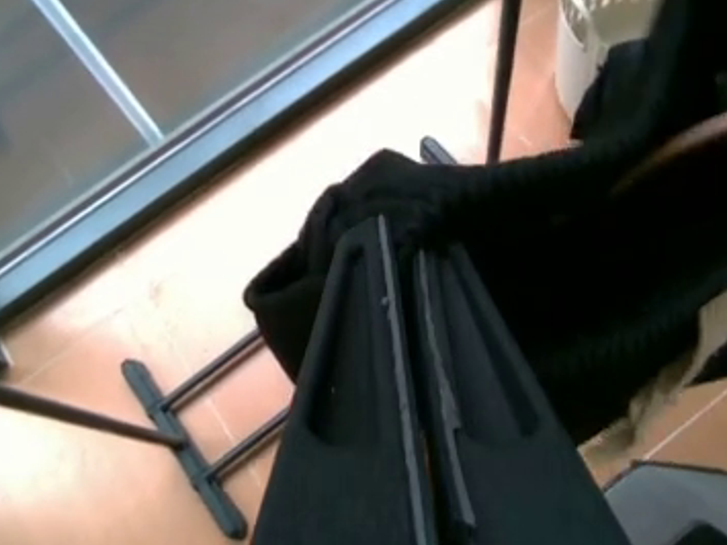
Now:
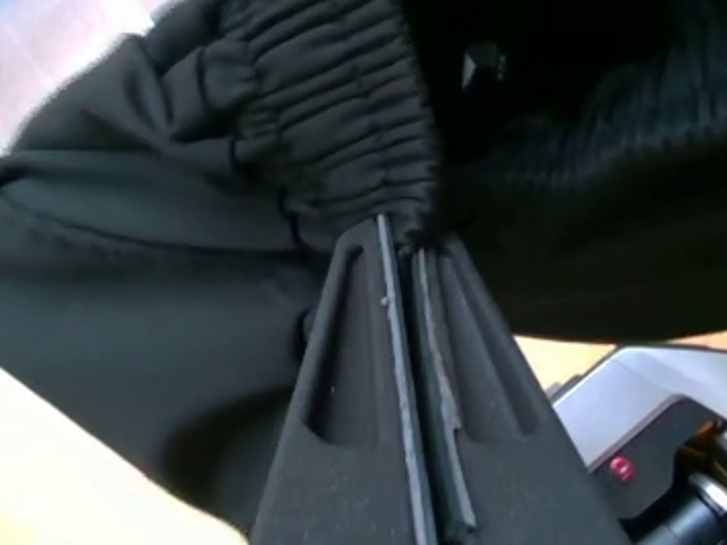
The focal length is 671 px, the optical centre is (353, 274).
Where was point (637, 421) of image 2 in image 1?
out of view
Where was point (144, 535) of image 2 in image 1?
out of view
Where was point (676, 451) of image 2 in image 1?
out of view
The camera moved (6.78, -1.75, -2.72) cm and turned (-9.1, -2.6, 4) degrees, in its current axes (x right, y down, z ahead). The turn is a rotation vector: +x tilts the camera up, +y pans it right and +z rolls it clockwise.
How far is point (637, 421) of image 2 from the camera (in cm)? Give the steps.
Same point in image 1: out of view, so can't triangulate
Depth ~ 102.4 cm
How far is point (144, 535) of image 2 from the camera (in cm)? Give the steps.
Same point in image 1: out of view, so can't triangulate
Depth ~ 126.9 cm
